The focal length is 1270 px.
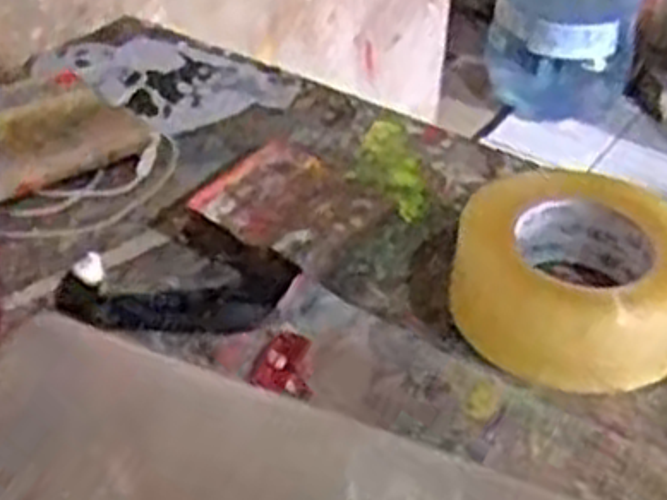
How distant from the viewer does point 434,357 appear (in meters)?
0.650

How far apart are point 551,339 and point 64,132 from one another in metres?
0.307

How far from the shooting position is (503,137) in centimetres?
202.0

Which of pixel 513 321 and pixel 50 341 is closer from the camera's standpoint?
pixel 50 341

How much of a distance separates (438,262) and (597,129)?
1.350m

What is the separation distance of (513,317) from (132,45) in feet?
1.254

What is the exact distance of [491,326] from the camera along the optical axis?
65.2cm

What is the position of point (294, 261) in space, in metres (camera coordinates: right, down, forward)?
(-0.020, 0.006, 0.673)

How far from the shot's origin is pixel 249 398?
1.774ft

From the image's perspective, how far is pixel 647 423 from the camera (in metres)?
0.627

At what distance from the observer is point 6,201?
713mm

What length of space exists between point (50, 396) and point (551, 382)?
25.7 cm

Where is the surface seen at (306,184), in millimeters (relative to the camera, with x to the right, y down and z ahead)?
(-15, -38, 728)

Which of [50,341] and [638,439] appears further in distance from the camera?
[638,439]

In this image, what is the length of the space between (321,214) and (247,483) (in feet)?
0.686

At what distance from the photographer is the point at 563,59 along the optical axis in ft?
6.369

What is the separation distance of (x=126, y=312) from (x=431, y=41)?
0.764 m

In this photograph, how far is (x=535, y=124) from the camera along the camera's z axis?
202.1 centimetres

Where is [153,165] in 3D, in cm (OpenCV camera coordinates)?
(-10.7, -5.1, 77.0)

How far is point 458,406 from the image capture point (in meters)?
0.626
